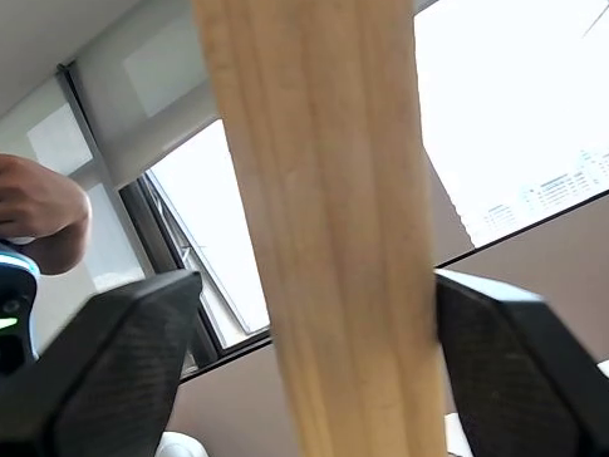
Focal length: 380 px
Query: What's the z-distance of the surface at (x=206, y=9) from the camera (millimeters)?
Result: ~79 mm
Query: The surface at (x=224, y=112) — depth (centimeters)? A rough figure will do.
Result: ~8 cm
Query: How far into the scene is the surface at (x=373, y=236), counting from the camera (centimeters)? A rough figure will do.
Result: ~8 cm
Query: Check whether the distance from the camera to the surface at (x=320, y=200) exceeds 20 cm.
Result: No
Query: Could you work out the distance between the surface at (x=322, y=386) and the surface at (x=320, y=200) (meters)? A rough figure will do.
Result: ~0.04 m
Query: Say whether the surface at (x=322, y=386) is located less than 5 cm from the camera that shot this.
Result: No
